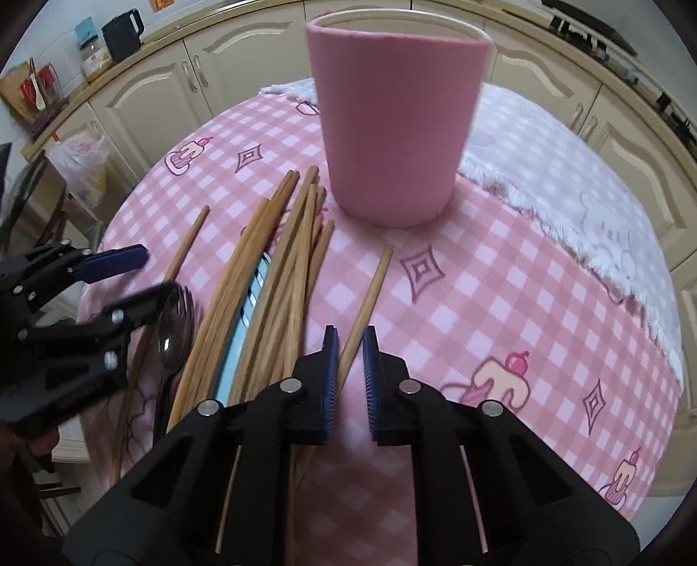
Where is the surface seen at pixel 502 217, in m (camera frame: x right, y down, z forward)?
(0.101, -0.034, 0.157)

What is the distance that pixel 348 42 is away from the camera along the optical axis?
6.7cm

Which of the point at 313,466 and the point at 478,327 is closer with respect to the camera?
the point at 313,466

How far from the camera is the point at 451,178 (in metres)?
0.137

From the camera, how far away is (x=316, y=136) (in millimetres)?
201

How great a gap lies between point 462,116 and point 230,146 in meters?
0.194

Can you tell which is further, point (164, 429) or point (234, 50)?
point (234, 50)

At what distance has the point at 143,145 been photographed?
0.761 m

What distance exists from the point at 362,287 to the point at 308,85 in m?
0.246

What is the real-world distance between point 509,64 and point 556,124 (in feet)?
1.766

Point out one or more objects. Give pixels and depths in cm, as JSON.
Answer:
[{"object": "white fluffy cloth", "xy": [566, 191], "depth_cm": 16.5}, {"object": "spork", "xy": [174, 330], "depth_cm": 11.9}]

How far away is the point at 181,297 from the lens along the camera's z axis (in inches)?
5.07

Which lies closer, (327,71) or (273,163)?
(327,71)

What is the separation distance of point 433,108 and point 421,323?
0.099 metres

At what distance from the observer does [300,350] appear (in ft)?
0.415

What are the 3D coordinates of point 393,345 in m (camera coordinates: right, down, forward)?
(0.020, 0.038, 0.125)

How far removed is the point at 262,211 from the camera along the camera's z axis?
0.161 meters

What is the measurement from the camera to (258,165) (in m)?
0.188
